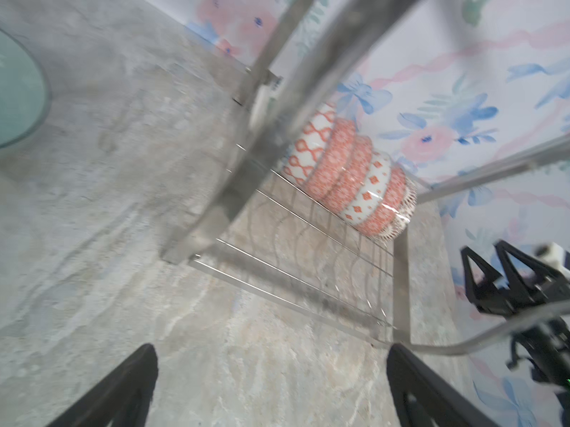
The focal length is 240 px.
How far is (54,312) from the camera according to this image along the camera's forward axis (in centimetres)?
19.9

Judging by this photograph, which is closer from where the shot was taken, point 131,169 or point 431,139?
point 131,169

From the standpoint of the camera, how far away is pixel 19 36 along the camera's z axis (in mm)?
237

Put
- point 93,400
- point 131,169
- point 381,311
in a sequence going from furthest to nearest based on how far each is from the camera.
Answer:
point 381,311, point 131,169, point 93,400

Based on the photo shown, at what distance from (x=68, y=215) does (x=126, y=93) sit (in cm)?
15.4

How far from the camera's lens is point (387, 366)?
97 millimetres

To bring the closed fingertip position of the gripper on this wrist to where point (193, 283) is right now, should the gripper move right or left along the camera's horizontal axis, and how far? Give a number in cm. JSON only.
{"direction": "left", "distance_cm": 10.3}

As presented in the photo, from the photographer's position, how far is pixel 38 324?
191mm

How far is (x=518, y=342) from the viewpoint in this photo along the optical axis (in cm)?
36.7

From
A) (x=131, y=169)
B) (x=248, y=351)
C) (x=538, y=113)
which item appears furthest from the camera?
(x=538, y=113)

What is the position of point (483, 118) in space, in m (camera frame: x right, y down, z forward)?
(0.459, -0.206, 0.582)

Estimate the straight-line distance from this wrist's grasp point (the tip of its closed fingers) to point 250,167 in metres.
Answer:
0.093

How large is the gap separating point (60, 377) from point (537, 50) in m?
0.790

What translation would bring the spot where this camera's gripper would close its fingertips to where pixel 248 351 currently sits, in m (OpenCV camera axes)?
(-0.041, 0.109, 0.202)

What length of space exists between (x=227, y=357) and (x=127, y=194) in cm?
20.9

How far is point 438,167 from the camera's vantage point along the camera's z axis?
750mm

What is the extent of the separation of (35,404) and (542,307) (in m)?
0.559

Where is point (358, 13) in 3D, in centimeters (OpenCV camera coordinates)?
(2.9, -7.5, 9.9)

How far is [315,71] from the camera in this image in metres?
0.113

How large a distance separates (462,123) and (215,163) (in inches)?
23.54

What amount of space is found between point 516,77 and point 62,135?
74.2cm

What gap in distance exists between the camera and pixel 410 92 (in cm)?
51.9

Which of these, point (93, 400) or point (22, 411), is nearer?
point (93, 400)

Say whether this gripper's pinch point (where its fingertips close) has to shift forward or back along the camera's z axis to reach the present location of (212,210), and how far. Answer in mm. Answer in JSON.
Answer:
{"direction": "forward", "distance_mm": 66}

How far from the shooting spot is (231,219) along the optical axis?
164 mm

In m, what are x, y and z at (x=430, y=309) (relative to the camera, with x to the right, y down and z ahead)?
(0.348, 0.217, 0.589)

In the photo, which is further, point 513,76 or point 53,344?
point 513,76
